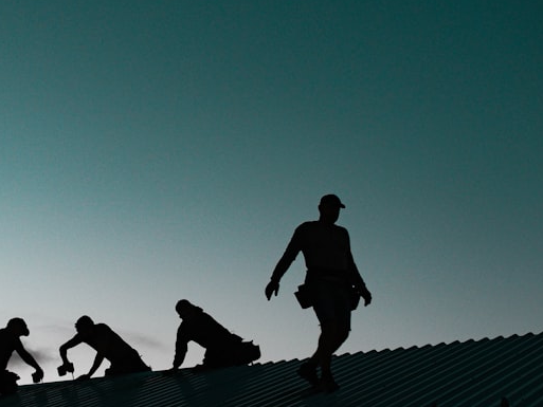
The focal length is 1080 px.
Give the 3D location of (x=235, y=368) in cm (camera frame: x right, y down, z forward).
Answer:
(-53, 242, 1574)

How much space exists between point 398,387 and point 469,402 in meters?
1.57

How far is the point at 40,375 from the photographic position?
1736cm

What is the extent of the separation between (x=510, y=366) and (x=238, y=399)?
310 centimetres

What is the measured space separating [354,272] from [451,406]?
208 cm

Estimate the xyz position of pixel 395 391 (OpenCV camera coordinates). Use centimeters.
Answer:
(130, 199, 1151)

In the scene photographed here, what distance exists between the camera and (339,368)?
1398cm

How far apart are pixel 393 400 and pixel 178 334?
609cm

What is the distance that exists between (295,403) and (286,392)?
0.88 meters

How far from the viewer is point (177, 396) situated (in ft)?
45.3

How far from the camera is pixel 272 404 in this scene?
11771mm

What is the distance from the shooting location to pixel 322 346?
11515 mm

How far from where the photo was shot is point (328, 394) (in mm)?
11942

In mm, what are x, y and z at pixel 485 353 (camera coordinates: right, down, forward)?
(2581, 1825, 13319)

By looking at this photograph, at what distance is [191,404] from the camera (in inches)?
509

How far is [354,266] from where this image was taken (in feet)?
38.6

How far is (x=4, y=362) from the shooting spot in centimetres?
1727

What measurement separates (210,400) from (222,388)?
0.89 m
